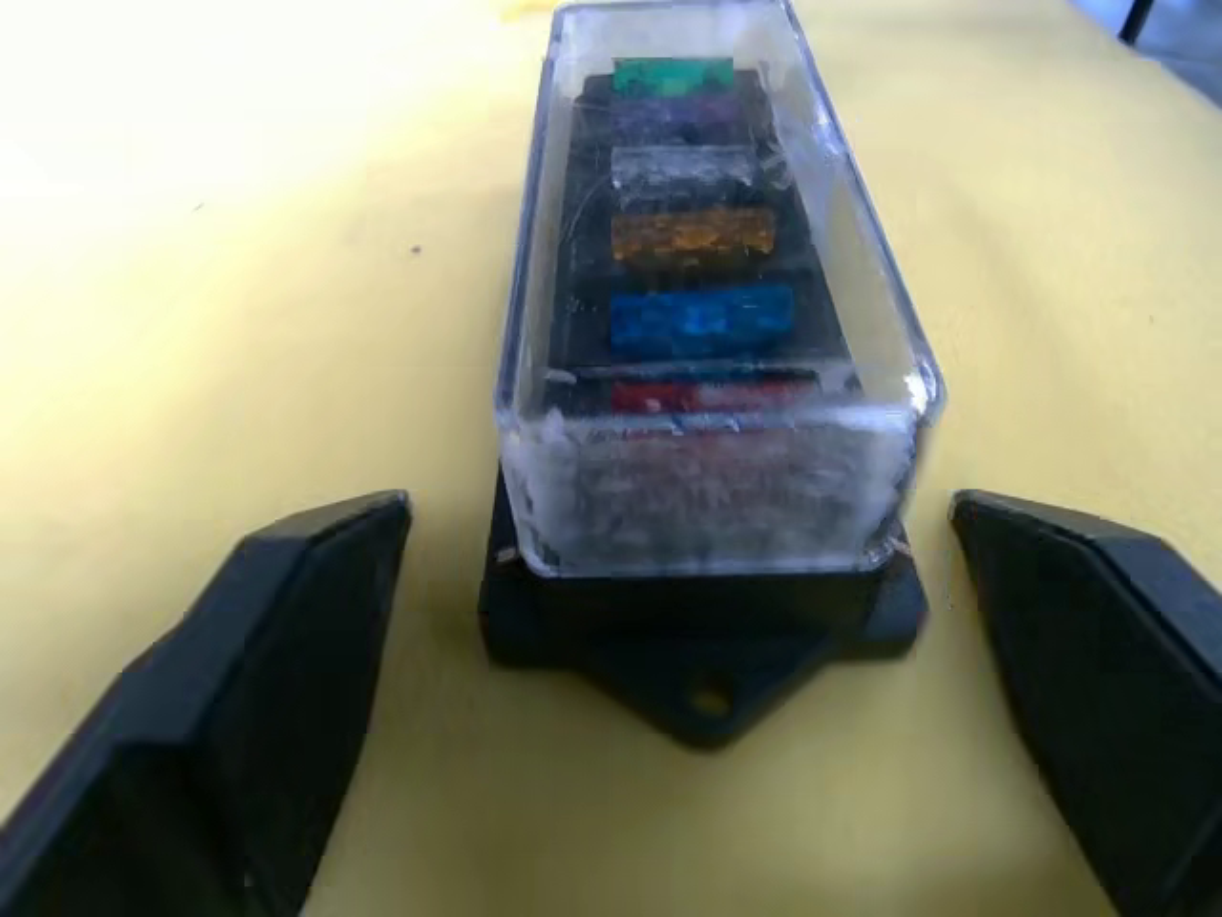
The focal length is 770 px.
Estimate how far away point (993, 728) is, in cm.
8.5
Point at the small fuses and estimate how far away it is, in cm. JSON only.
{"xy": [694, 316], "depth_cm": 8.3}
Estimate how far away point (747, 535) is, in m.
0.077
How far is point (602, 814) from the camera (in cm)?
8.1
